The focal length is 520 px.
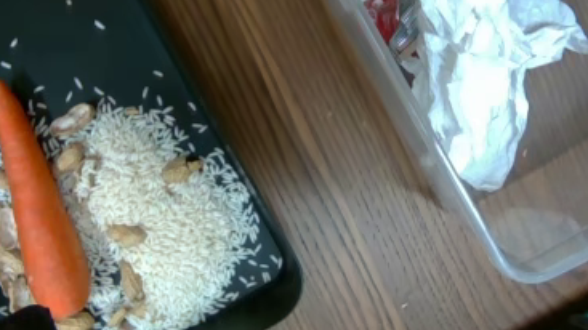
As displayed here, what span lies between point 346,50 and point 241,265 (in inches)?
5.63

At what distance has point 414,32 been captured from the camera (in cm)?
26.2

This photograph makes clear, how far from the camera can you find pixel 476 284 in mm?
326

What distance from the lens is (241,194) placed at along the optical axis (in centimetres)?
31.1

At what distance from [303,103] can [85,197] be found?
0.137 meters

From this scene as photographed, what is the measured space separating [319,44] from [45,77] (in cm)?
15.9

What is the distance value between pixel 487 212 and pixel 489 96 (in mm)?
83

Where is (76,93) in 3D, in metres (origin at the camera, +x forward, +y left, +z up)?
(0.301, 0.125, 0.041)

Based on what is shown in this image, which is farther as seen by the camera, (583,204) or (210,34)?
(583,204)

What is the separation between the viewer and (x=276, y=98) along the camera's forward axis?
1.016ft

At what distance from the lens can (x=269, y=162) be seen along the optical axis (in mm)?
313

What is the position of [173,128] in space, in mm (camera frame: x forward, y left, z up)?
(305, 70, 21)

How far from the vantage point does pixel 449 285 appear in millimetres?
325

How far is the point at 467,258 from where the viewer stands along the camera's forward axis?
0.324 m

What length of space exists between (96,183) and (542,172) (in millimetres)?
269

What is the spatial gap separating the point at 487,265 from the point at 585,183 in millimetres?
81

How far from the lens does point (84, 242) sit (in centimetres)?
30.5

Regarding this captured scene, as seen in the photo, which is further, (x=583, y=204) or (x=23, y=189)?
(x=583, y=204)

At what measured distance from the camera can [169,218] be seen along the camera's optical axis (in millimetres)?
304

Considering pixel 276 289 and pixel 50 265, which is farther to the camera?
pixel 276 289

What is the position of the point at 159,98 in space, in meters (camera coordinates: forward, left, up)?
(0.304, 0.078, 0.039)
